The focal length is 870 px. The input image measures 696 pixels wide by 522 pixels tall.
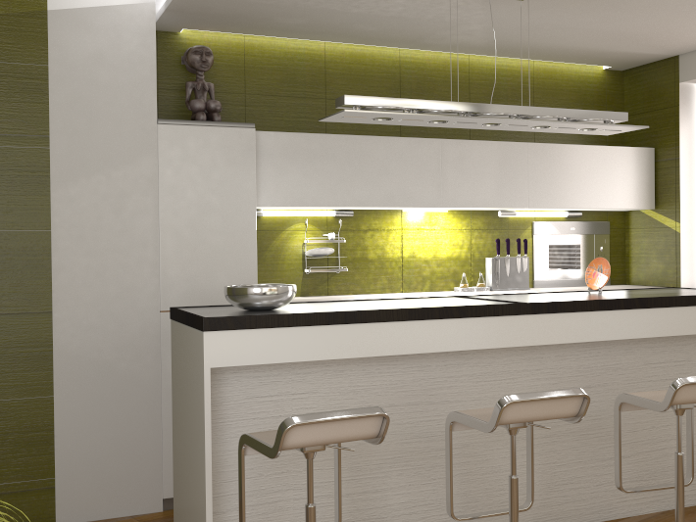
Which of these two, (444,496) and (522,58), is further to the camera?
(522,58)

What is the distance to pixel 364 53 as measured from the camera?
18.3 feet

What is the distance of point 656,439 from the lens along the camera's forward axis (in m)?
4.47

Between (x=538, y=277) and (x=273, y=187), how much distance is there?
2.14 meters

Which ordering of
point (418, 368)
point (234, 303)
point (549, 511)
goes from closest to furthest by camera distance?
point (234, 303), point (418, 368), point (549, 511)

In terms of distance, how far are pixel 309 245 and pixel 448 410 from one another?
179 centimetres

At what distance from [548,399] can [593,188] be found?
301 centimetres

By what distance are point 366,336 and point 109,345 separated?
5.27 ft

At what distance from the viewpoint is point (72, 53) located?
445cm

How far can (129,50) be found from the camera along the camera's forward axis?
4.56m

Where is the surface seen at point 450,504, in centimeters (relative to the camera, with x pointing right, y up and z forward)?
(41, -98, 349)

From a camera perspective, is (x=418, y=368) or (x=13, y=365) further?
(x=13, y=365)

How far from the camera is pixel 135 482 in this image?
4598 millimetres

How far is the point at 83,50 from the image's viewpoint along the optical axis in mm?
4467

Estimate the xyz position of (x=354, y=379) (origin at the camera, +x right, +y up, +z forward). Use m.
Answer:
(0.03, -0.52, 3.82)

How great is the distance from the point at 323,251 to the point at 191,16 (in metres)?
1.57

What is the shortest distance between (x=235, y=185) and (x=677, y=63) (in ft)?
10.5

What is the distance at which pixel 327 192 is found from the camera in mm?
5128

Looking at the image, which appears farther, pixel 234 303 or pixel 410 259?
pixel 410 259

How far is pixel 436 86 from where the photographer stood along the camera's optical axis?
18.9ft

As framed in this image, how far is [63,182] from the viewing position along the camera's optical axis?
4443 mm

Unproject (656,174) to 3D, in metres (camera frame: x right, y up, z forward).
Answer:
(2.17, 0.61, 6.07)

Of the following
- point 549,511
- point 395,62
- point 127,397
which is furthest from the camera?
point 395,62
